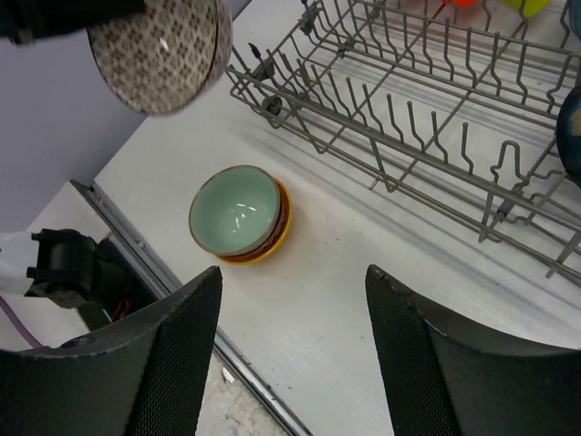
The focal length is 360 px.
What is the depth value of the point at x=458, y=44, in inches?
18.4 inches.

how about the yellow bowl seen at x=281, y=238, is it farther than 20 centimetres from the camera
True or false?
True.

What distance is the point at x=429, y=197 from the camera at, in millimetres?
403 millimetres.

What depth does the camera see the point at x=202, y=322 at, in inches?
4.7 inches.

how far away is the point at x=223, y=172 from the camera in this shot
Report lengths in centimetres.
44.4 centimetres.

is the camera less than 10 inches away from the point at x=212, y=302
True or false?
True.

